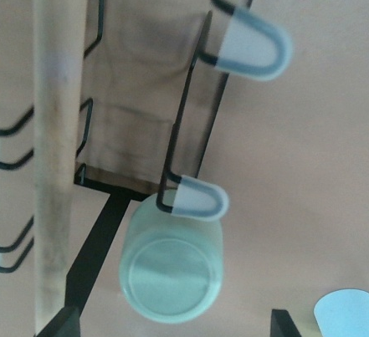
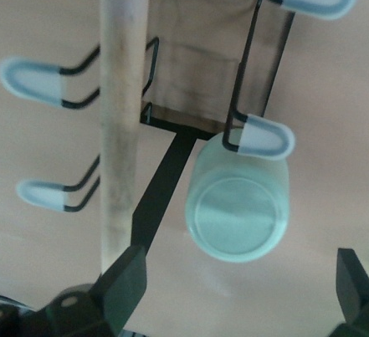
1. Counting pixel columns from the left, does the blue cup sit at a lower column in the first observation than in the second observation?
yes
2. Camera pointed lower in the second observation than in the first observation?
yes
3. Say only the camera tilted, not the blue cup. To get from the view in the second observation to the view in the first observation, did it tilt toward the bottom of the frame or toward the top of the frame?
toward the top of the frame
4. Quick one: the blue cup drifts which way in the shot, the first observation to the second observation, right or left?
right
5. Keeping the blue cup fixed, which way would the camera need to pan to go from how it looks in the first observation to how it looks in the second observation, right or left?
left
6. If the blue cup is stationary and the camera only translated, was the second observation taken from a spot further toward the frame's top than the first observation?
no
